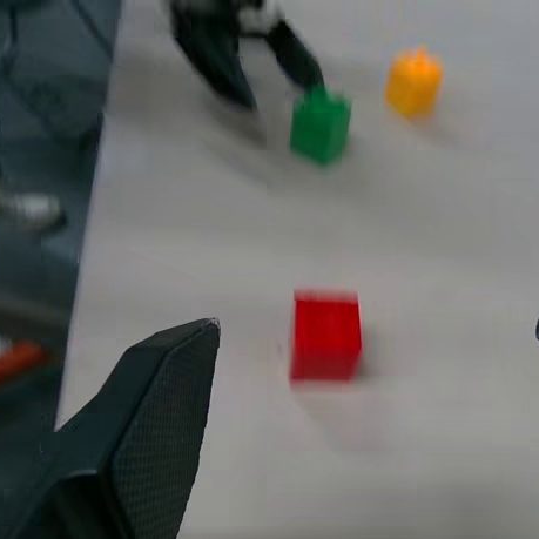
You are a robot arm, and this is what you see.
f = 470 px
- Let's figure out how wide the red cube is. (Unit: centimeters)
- 3.0 centimetres, roughly.
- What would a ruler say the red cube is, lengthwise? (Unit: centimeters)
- 4.3 centimetres or so.
